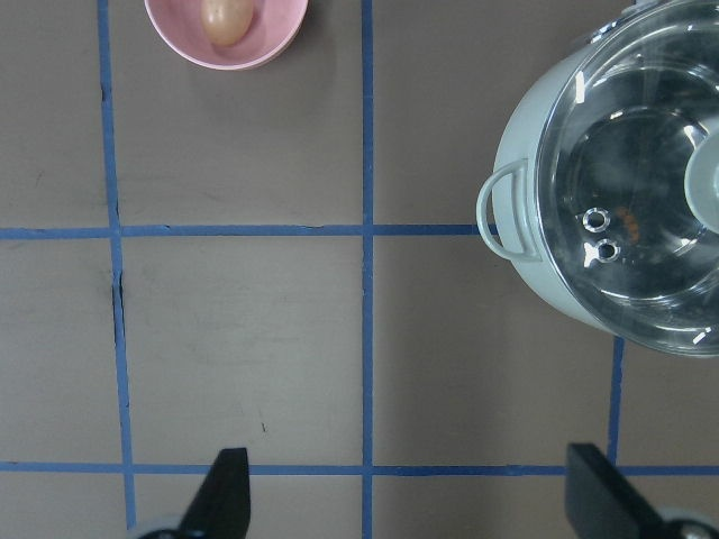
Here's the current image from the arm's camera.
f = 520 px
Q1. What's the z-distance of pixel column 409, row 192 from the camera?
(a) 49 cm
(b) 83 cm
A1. a

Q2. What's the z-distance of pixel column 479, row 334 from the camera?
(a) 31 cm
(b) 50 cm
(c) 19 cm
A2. b

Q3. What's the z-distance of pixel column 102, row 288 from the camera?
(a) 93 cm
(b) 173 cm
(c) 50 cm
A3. c

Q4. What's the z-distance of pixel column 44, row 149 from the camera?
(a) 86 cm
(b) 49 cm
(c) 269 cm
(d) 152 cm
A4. b

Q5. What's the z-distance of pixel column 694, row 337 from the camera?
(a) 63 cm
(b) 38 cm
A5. b

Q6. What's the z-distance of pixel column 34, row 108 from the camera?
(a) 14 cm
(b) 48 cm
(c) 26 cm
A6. b

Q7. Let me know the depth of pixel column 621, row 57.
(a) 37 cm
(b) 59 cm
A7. a

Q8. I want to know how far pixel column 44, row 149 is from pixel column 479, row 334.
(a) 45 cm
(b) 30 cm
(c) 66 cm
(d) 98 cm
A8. a

